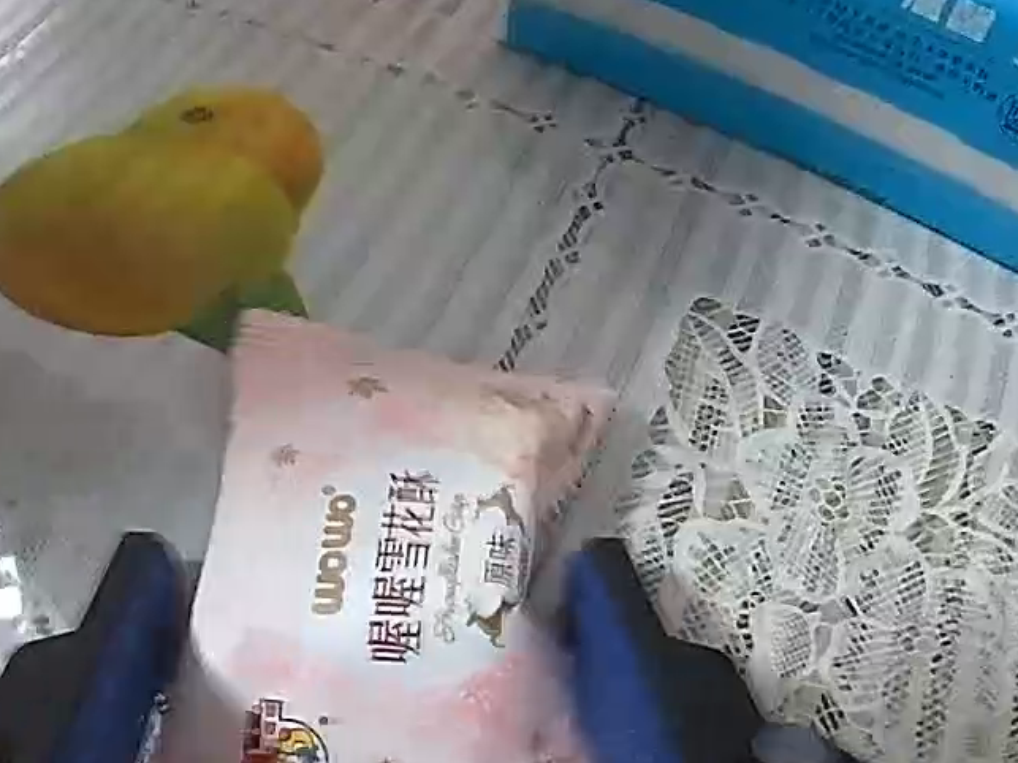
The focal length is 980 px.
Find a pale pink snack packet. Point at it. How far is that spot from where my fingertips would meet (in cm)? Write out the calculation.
Where the fingertips would meet: pixel (382, 579), depth: about 12.9 cm
Pale pink snack packet: pixel (393, 626), depth: about 10.0 cm
Ahead = object depth - fingertip depth = 10.0 - 12.9 = -2.9 cm
Right of the fingertips: about 0.1 cm
Down from the fingertips: about -0.3 cm
Total distance = sqrt(ahead^2 + right^2 + down^2) = sqrt((-2.9)^2 + 0.1^2 + (-0.3)^2) = 2.9 cm
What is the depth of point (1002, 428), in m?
0.140
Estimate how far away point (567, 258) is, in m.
0.160
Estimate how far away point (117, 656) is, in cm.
8.9
